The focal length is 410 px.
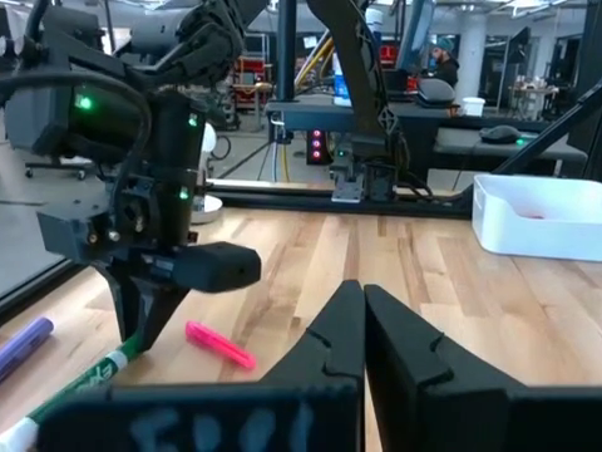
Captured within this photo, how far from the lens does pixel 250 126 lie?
16.892 feet

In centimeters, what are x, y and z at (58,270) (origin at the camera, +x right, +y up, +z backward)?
(-26.9, -5.0, -46.8)

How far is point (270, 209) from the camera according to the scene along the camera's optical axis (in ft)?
2.328

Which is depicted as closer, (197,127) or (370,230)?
(197,127)

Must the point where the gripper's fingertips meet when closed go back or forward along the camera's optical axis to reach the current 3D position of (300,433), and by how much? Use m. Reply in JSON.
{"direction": "back", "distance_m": 0.072}

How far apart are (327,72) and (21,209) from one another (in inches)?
111.39

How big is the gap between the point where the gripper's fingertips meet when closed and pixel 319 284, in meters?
0.361

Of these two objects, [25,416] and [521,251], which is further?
[521,251]

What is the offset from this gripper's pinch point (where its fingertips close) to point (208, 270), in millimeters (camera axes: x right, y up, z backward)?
(-82, -11, -180)

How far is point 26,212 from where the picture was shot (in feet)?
9.683

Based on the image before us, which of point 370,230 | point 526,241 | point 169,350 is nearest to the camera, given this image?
point 169,350

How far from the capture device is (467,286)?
456 millimetres

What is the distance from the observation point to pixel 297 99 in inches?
42.54

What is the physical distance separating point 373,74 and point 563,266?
36.6 cm

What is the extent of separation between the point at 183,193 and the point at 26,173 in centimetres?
429.8

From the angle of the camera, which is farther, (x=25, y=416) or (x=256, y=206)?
(x=256, y=206)

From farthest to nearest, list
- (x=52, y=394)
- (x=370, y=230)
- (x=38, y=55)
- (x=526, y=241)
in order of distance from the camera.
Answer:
(x=370, y=230) → (x=526, y=241) → (x=52, y=394) → (x=38, y=55)

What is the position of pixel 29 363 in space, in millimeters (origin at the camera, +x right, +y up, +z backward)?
(-223, -113, -346)

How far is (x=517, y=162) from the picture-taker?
0.648m

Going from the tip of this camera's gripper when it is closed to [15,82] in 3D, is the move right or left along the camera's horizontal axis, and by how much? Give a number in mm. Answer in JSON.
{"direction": "left", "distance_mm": 172}

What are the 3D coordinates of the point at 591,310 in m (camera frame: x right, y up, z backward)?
(0.306, -0.089, -0.404)

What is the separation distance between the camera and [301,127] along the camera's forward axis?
1007 millimetres

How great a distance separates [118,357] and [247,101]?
5.045 m

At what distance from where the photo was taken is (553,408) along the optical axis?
3.4 centimetres

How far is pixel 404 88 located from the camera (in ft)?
3.346

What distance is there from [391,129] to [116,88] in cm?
46.5

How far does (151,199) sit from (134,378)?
0.146 meters
